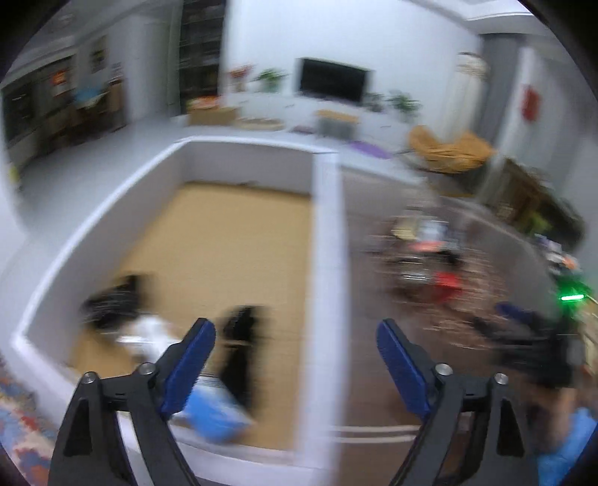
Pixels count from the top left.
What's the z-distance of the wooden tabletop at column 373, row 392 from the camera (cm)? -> Maybe 21.1 cm.
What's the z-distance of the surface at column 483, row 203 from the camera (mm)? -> That's 2001 mm.
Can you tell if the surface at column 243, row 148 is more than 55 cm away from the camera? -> No
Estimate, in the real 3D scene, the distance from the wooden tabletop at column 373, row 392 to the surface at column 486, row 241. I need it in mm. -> It's about 537 mm.
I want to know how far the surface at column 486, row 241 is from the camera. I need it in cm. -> Estimated at 46.2 cm.
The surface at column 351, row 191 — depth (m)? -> Somewhere near 0.492 m.
